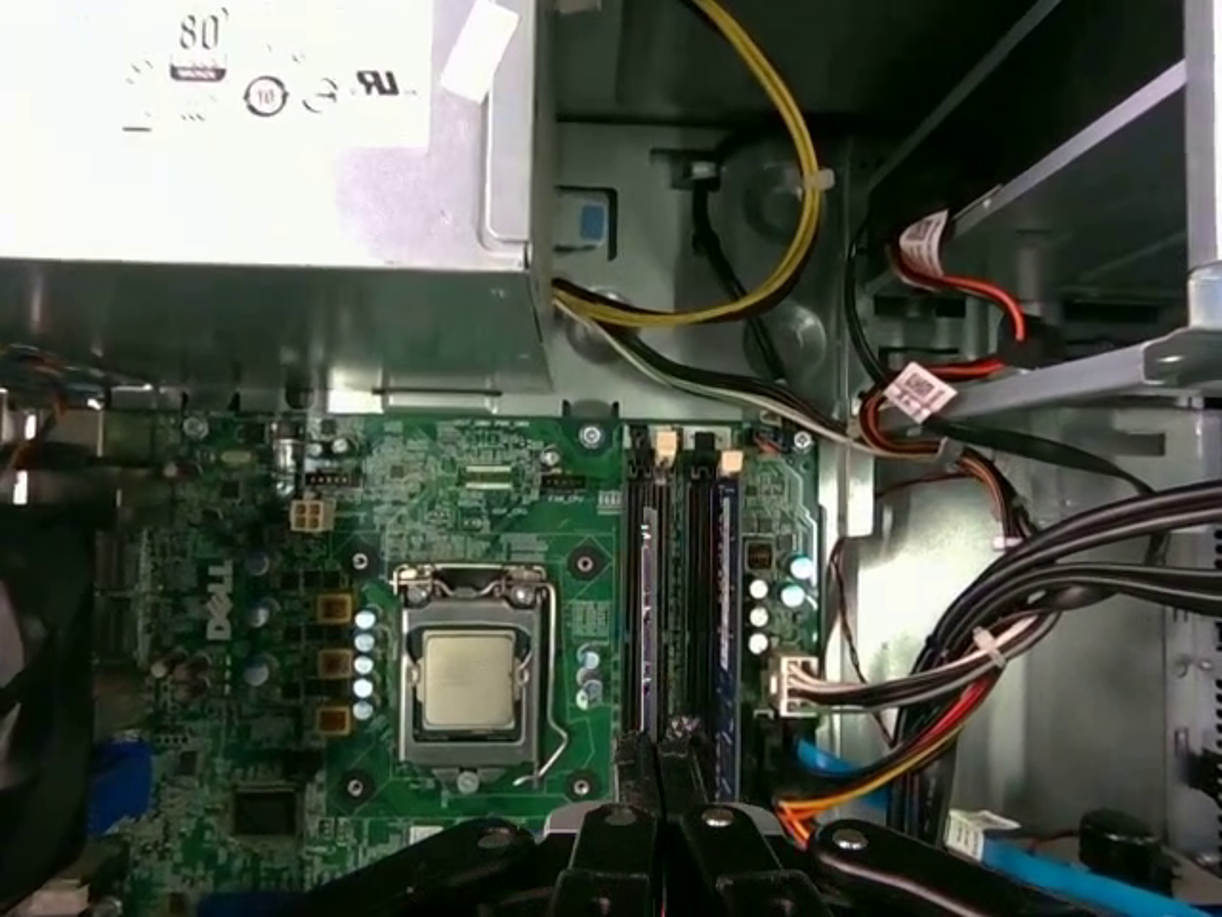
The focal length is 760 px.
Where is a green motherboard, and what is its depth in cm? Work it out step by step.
Position in the image: (363, 602)
Edge pixels: (136, 664), (625, 664)
Size in the image = 625 − 136 = 489 px
True size ≈ 16.2 cm
Distance = focal length × true size ÷ size in the image = 760 × 16.2 ÷ 489 = 25.2 cm
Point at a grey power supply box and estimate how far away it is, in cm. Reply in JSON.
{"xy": [256, 191], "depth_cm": 11.5}
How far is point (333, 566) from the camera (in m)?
0.25
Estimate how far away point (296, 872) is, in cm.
24.9
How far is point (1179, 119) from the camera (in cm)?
13.9
